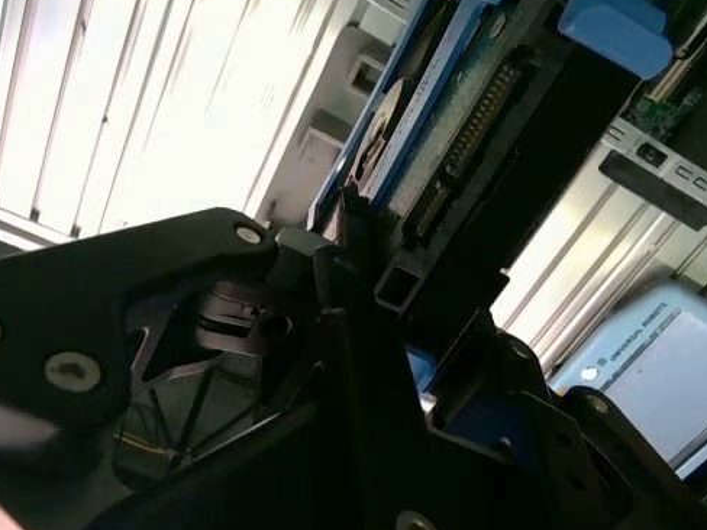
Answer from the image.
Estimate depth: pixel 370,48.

47.6 cm

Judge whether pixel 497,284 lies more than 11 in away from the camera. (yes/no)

No

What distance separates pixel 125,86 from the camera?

50.6 cm

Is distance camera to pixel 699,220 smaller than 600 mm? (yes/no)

Yes

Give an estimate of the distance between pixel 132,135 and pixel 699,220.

46.7 cm

